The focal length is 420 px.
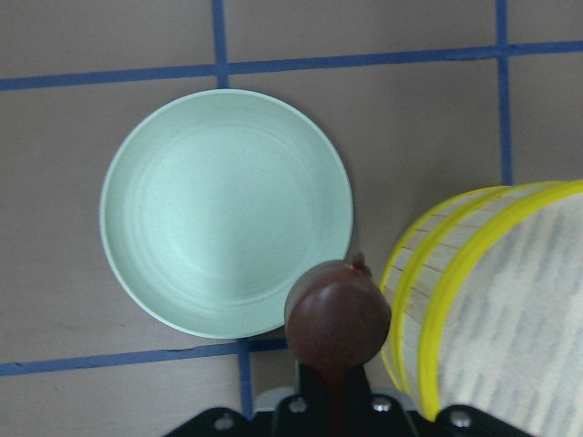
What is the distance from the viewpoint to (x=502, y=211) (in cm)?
25.5

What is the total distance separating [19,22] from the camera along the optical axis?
34.7 cm

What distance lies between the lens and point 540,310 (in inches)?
11.36

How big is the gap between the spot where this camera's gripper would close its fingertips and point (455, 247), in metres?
0.144

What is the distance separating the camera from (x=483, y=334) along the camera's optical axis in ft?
0.940

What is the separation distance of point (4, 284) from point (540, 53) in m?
0.504

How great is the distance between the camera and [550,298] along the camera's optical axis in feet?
0.946

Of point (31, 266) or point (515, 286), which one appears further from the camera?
point (31, 266)

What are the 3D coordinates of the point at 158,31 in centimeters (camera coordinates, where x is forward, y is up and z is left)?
(35.3, 15.6, 11.5)

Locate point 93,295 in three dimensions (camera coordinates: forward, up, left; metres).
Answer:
(0.359, -0.066, 0.172)

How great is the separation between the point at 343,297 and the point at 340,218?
21.3cm

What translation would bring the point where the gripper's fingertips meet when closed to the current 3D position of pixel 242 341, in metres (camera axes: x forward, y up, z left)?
(0.206, -0.050, 0.058)

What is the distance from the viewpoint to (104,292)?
0.359 meters

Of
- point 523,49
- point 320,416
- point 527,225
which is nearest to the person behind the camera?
point 320,416

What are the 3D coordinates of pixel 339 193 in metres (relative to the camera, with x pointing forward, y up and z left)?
(0.344, 0.020, -0.036)

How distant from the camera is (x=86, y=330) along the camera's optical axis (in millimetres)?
359

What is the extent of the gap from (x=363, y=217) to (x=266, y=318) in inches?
4.71

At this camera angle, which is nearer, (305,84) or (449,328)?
(449,328)

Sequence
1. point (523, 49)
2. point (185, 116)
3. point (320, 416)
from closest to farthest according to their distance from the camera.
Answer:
point (320, 416)
point (185, 116)
point (523, 49)

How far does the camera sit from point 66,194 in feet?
1.163

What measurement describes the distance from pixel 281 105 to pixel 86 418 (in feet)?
1.028

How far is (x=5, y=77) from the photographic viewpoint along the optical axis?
0.348 m

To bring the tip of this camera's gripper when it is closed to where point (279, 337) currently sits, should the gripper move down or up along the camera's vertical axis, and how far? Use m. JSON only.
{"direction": "down", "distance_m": 0.046}

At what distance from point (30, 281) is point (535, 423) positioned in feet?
1.331

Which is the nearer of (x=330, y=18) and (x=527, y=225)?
(x=527, y=225)

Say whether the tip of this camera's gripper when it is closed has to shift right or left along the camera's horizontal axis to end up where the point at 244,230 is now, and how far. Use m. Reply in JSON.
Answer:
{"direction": "left", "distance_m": 0.055}

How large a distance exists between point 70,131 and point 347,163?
23.5 centimetres
